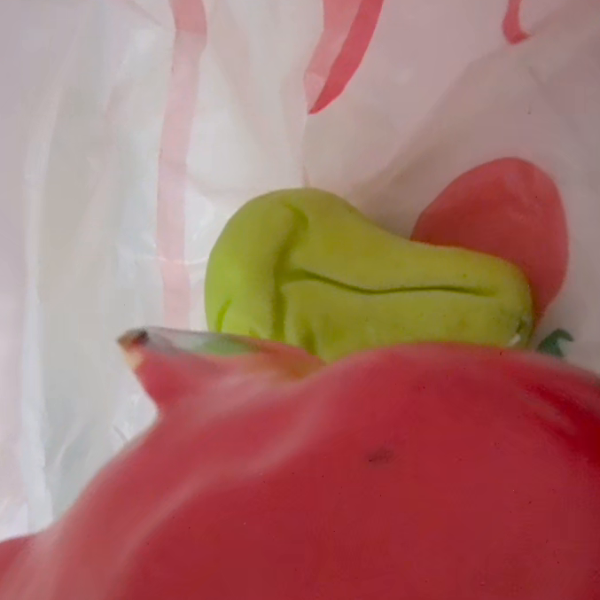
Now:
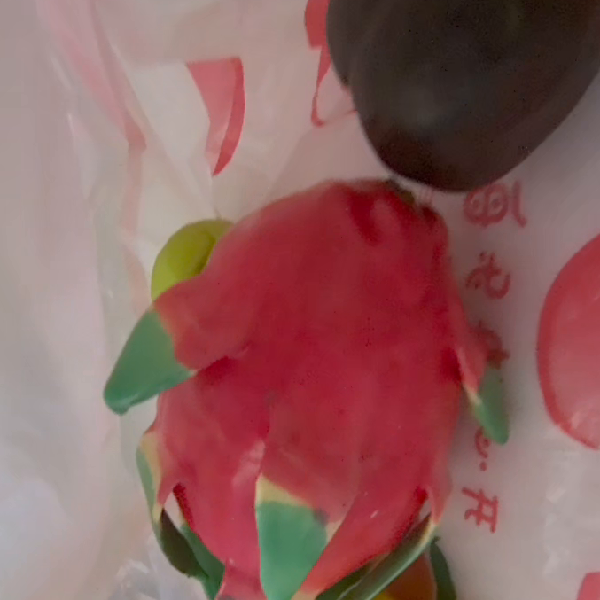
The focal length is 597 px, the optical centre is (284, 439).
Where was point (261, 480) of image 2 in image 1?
moved
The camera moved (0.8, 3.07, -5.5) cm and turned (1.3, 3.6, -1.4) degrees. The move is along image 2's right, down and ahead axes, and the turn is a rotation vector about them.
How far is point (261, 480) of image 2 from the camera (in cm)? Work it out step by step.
In image 1: it moved, so can't triangulate
Depth by eye ≈ 14.6 cm
